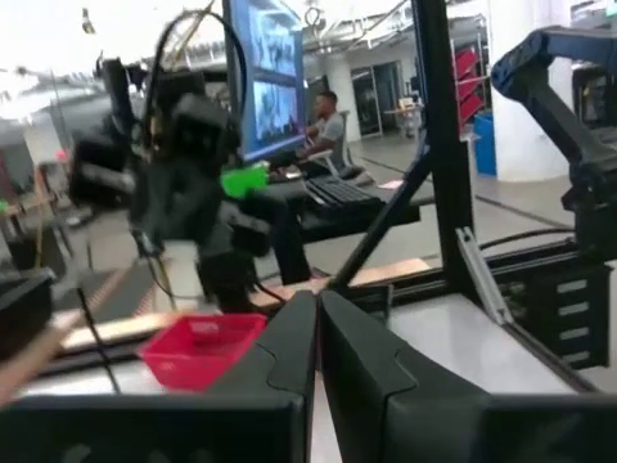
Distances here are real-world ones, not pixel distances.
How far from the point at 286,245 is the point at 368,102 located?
3.975 m

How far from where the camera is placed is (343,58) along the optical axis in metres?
4.544

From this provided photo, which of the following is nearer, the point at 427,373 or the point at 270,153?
the point at 427,373

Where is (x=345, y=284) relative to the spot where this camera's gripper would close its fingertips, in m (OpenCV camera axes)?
(0.054, 0.064, 0.552)

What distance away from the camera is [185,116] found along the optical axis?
344 mm

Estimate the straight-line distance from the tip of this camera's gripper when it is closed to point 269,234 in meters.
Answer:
0.278

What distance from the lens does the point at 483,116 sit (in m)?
4.240

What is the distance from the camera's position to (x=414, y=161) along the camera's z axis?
0.644 m

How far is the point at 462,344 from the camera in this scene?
0.551 meters

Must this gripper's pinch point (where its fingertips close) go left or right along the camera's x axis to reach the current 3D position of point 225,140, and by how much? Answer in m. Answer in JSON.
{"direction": "left", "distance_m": 0.074}

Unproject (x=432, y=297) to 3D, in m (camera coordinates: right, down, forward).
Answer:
(0.196, 0.106, 0.678)

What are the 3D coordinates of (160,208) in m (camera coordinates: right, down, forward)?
(-0.119, -0.018, 0.324)

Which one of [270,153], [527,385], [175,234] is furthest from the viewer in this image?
[270,153]

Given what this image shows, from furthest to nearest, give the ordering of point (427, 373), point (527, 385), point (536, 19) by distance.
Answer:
1. point (536, 19)
2. point (527, 385)
3. point (427, 373)

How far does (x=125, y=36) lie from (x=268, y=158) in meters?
4.076

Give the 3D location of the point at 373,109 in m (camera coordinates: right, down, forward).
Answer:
(0.712, -1.354, 4.713)

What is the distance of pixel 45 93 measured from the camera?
411.3cm

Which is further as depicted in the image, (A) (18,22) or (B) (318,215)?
(A) (18,22)

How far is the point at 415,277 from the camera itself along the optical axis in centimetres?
71.1

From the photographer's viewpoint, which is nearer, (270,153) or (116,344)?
(116,344)

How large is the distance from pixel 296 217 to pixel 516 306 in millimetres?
543

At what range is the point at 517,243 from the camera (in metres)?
0.776

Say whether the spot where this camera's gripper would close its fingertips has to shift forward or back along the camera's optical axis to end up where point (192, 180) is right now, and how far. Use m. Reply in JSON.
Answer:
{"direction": "forward", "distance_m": 0.249}

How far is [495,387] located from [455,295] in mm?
225

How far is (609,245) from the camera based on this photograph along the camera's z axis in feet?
2.178

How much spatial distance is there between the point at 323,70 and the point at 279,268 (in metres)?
3.949

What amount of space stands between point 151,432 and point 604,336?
80.8 cm
